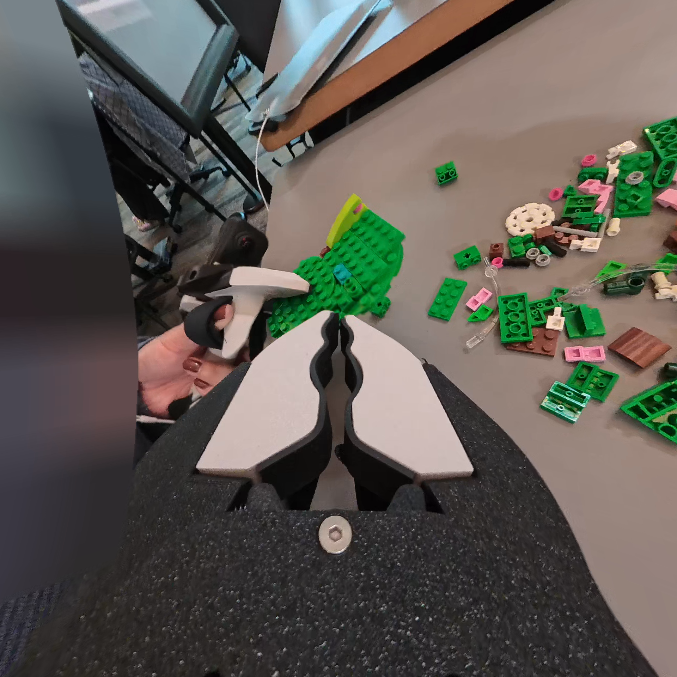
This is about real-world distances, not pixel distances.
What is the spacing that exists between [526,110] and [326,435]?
32.1 cm

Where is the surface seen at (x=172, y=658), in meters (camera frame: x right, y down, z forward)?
(-0.022, 0.042, 0.037)

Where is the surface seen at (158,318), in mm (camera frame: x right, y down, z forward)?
(-1223, -136, 1934)

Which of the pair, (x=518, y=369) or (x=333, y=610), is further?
(x=518, y=369)

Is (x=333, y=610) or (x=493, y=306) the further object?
(x=493, y=306)

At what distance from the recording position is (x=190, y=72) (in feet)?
1.029

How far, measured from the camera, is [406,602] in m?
0.042

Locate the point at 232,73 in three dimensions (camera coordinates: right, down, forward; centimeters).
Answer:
(-127.5, -320.0, 343.0)

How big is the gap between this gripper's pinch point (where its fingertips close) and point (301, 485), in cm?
8.5

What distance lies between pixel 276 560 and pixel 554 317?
0.189 metres

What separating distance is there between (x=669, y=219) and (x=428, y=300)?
138 mm

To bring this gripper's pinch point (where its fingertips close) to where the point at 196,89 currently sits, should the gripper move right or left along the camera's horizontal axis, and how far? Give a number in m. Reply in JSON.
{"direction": "left", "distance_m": 0.154}

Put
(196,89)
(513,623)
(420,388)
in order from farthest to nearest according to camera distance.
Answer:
(196,89)
(420,388)
(513,623)

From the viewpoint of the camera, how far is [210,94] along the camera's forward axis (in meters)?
0.320

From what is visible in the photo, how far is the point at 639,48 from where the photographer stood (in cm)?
21.4

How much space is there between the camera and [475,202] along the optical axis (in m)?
0.232

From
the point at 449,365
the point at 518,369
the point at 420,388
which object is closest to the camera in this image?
the point at 420,388

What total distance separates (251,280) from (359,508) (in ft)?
0.528

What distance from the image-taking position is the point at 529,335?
0.169 m

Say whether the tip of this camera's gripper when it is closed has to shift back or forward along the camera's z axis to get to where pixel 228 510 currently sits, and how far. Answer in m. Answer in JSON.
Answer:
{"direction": "back", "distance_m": 0.087}

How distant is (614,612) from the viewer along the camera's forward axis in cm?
11.9

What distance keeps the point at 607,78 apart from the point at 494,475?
1.064 feet

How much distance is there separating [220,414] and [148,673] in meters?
0.046

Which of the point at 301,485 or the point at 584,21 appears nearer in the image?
the point at 301,485

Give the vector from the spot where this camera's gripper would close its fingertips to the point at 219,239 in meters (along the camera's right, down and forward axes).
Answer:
(-0.115, -0.085, 0.130)

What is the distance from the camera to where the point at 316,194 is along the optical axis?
1.143ft

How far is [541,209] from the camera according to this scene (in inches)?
7.79
